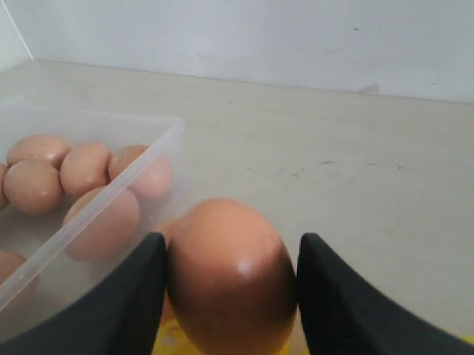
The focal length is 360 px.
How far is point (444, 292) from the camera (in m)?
0.185
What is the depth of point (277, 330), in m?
0.106
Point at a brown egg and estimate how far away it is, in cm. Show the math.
Location: (232, 282)
Opposite edges: (168, 276), (294, 276)
Apparent span = 294 - 168 = 126 px
Real span ≈ 3.8 cm
Depth = focal length · real span / apparent span = 360 · 3.8 / 126 = 10.9 cm
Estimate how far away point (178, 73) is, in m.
0.551
